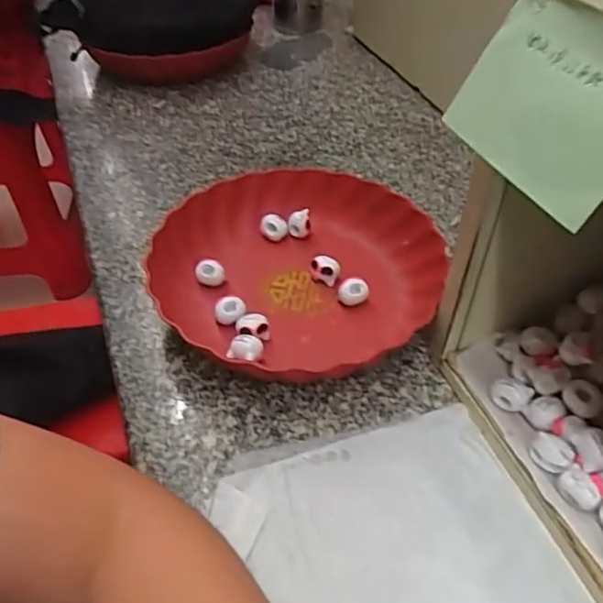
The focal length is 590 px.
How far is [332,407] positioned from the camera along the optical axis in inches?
17.69

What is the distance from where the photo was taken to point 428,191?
66.6 centimetres

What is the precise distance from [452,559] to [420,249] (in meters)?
0.274

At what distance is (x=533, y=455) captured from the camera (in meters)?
0.391

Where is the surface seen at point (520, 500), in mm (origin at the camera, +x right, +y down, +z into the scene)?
(144, 130, 387)

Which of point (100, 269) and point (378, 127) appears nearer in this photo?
point (100, 269)

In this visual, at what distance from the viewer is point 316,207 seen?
0.600 meters

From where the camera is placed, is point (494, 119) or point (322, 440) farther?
point (322, 440)

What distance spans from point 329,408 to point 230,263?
0.201 metres

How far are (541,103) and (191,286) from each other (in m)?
0.354

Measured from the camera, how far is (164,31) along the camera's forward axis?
865 mm

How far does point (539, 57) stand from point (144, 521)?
11.20 inches

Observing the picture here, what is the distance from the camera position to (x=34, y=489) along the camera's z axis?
27.9 cm

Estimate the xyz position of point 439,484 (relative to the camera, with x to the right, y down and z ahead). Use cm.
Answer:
(9.2, 12.2, 39.6)

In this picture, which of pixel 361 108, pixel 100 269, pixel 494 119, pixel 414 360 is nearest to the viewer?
pixel 494 119

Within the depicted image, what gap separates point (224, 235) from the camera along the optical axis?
1.898ft

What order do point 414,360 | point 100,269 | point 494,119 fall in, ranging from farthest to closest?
point 100,269
point 414,360
point 494,119

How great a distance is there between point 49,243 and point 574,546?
166.3 cm

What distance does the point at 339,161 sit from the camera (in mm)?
731

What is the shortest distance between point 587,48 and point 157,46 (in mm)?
749

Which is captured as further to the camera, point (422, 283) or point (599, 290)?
point (422, 283)

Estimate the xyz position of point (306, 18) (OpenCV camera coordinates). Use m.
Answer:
(0.010, -0.544, 1.137)

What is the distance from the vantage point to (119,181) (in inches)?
27.24
